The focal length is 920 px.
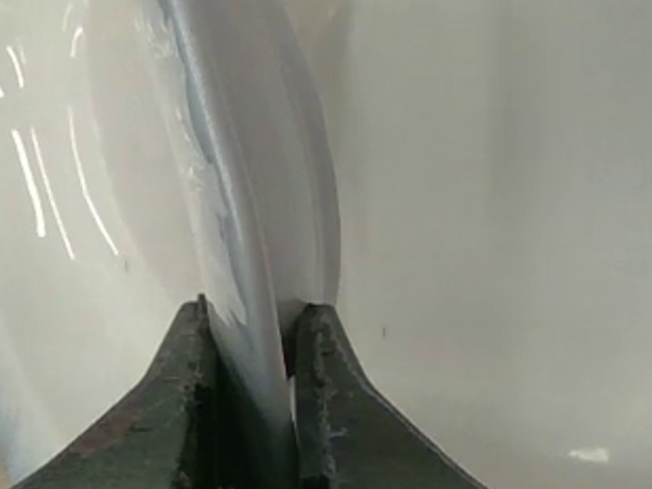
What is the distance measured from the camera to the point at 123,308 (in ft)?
0.738

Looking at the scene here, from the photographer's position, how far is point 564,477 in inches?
14.97

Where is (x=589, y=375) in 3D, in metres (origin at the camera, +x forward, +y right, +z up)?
(0.378, 0.106, -0.053)

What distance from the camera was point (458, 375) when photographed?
40.2cm

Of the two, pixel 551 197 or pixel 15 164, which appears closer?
pixel 15 164

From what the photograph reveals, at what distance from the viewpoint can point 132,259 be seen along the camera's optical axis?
22.1cm

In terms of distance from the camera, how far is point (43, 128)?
8.89 inches

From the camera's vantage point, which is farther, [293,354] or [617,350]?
[617,350]

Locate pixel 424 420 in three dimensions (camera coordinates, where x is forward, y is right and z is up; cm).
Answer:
(40.7, 4.2, -7.6)

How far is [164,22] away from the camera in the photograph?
115 mm

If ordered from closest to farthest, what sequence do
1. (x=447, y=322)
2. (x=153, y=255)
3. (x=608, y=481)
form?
(x=153, y=255) < (x=608, y=481) < (x=447, y=322)

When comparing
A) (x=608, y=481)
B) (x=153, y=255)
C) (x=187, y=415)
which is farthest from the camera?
(x=608, y=481)

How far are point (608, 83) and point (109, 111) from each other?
0.796ft

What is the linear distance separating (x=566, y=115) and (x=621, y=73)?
2.8 cm

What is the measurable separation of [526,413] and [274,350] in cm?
29.1

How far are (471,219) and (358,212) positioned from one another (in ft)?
0.175

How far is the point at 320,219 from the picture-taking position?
14.7 cm

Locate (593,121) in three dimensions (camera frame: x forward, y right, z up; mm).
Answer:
(384, 111, 52)

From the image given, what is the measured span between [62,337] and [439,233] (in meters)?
0.213

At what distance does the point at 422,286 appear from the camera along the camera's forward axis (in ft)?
1.348

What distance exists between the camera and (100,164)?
0.221 m

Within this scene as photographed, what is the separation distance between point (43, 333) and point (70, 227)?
2.9cm

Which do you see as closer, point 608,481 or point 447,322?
point 608,481
